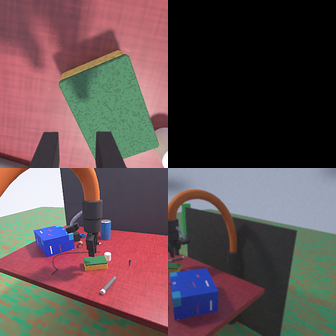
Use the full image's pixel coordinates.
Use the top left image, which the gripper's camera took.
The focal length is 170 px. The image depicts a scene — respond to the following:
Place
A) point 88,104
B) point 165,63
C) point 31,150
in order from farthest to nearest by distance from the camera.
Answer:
point 31,150 > point 165,63 > point 88,104

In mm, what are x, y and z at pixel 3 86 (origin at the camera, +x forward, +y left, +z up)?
(182, 86, -3)

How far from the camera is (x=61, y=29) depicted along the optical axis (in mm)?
166

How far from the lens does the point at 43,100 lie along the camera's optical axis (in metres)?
0.188

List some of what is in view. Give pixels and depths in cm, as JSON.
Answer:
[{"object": "sponge", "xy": [110, 103], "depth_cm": 15.5}]

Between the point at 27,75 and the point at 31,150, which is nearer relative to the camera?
the point at 27,75

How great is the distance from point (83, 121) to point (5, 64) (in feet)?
0.321

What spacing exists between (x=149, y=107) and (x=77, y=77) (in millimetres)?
96

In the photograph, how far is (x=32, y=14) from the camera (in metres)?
0.161

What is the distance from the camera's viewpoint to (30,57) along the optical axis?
173 millimetres

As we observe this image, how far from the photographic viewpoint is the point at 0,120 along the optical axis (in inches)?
7.65

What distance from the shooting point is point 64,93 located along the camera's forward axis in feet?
0.495

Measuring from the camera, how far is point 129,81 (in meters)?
0.149

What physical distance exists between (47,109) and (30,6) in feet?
0.346

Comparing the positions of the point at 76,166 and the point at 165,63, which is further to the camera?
the point at 76,166

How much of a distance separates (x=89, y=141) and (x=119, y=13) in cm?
12.5

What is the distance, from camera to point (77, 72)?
15.4 centimetres

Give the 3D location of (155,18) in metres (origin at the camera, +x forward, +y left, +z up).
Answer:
(0.165, -0.067, 0.062)
